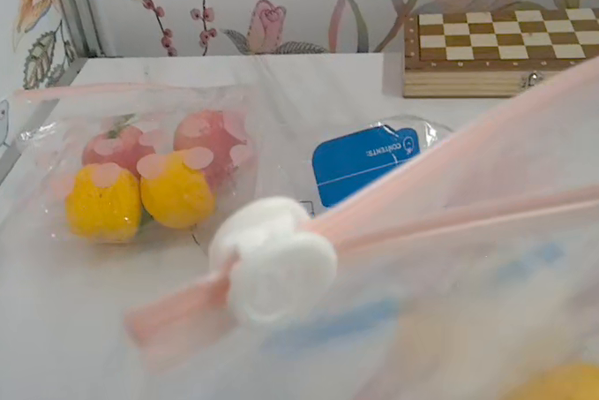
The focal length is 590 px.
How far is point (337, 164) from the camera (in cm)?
45.3
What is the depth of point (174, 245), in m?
0.504
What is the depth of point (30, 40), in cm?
74.0
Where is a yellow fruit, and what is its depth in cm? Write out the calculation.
Location: (105, 209)
Edge pixels: (104, 163), (104, 241)
Span in pixels = 241 - 163 = 78 px
Physical span: about 5.9 cm
Depth = focal length * physical span / span in pixels = 590 * 5.9 / 78 = 44.6 cm
